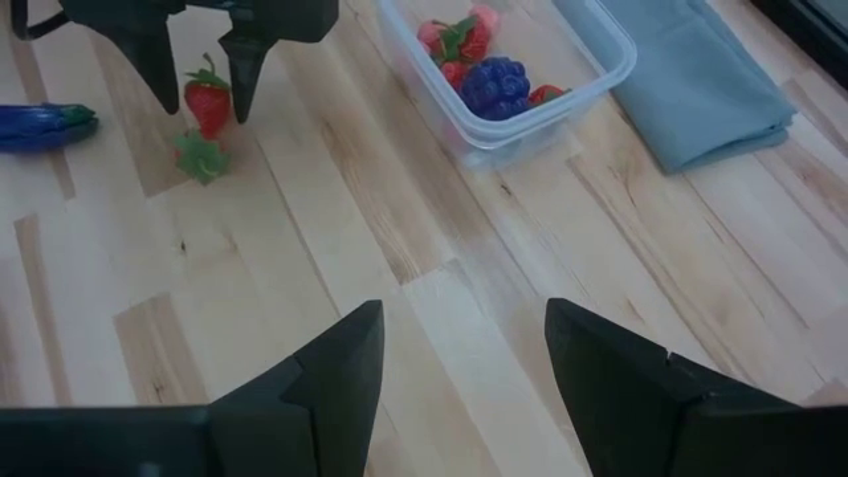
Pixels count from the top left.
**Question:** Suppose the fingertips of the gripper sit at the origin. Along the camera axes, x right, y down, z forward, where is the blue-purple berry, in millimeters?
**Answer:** [37, -124, 183]

